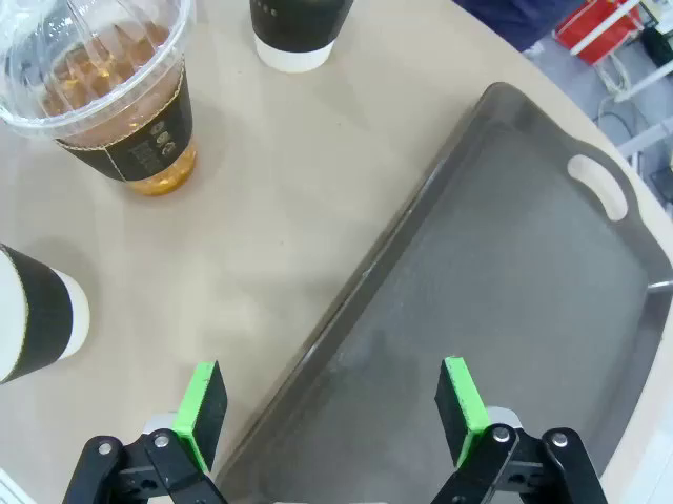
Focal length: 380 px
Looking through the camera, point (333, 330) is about twenty-four centimetres away.
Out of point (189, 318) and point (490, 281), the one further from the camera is point (490, 281).
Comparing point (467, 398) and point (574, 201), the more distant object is point (574, 201).
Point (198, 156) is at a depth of twenty-five centimetres.
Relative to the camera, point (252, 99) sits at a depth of twenty-six centimetres.
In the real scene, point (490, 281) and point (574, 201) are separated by thirteen centimetres, point to point.
